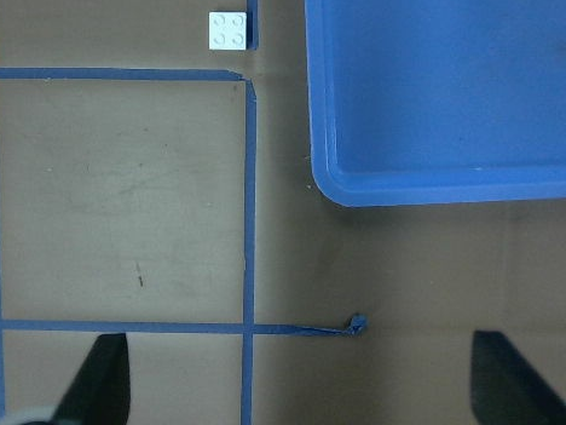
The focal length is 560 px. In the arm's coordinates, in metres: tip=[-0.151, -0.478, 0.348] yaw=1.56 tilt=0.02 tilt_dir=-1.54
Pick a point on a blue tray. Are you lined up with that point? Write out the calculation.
Blue tray: at (475, 19)
Going straight down, the gripper lands at: (280, 156)
Error right in the image ~ 0.177 m
Error up in the image ~ 0.123 m
Image right, in the arm's axes = (cos(yaw), sin(yaw)) = (cos(1.56), sin(1.56)) = (0.011, 1.000)
Image up, in the arm's axes = (-sin(yaw), cos(yaw)) = (-1.000, 0.011)
Move = error right * image right + error up * image up = 0.177 * (0.011, 1.000) + 0.123 * (-1.000, 0.011) = (-0.121, 0.178) m
Goal = tip + move = (-0.151, -0.478) + (-0.121, 0.178) = (-0.272, -0.300) m
Length of the move = sqrt((-0.121)**2 + 0.178**2) = 0.215 m
Lined up (within 0.02 m)? 0.215 >= 0.02, so no
